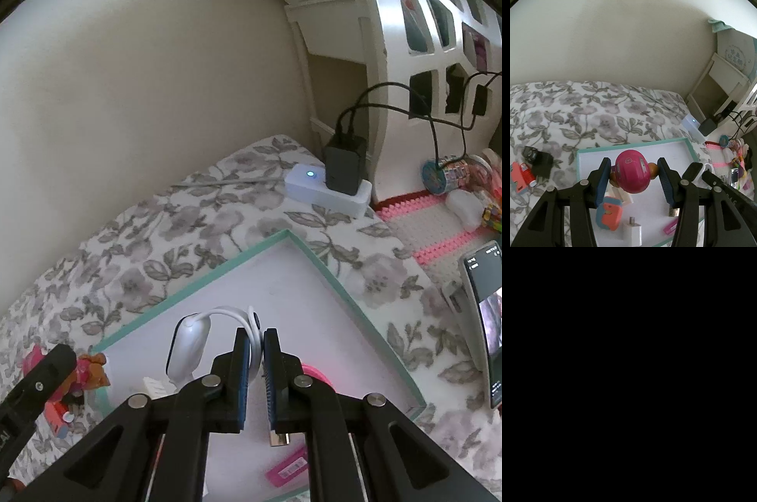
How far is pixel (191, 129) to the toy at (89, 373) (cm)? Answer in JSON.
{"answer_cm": 44.3}
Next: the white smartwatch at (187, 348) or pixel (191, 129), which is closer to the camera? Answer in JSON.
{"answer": "white smartwatch at (187, 348)"}
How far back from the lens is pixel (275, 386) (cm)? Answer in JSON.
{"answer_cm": 7.1}
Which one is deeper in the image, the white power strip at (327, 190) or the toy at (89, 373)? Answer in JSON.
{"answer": "white power strip"}
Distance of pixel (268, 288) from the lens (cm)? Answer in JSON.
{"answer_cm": 25.5}
